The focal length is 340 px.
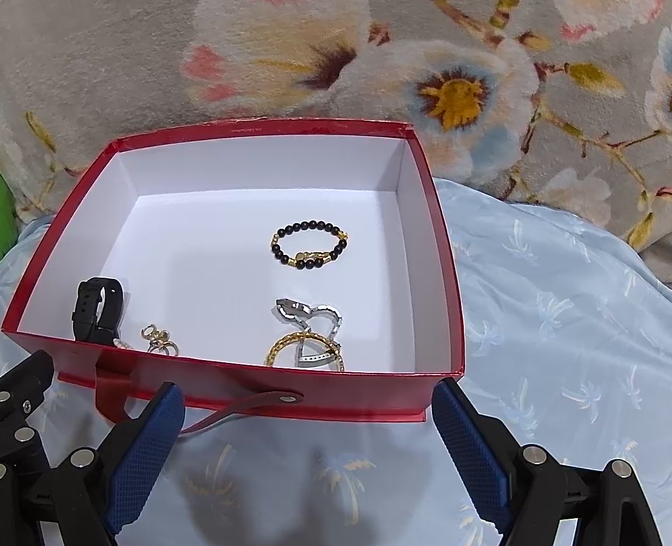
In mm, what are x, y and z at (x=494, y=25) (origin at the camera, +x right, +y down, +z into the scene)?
(142, -217, 220)

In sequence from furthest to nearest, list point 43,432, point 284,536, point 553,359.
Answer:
1. point 553,359
2. point 43,432
3. point 284,536

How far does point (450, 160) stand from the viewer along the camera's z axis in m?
0.35

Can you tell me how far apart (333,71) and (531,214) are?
26.4 cm

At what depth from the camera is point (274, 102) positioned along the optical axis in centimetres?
30.4

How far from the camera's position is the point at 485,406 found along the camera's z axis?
0.25 meters

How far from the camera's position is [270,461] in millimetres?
211

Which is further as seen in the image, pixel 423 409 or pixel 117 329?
pixel 117 329

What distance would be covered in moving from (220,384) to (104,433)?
128 millimetres

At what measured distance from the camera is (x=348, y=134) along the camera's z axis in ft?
1.05

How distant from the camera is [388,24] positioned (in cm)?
23.8

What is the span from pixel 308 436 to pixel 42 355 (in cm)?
18.2

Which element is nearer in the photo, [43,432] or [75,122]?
[43,432]

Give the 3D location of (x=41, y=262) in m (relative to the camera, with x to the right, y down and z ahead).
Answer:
(-0.253, -0.014, 0.218)

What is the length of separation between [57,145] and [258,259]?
1.029 feet

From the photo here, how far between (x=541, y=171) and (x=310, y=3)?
31.0cm

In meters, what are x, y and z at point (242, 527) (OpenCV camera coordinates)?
(-0.058, 0.164, 0.173)

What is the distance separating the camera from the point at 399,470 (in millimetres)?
210

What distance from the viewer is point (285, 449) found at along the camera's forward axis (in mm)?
218

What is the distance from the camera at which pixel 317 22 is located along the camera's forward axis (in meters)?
0.24

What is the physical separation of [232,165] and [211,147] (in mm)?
31

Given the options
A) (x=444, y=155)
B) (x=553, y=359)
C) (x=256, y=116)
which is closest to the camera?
(x=553, y=359)
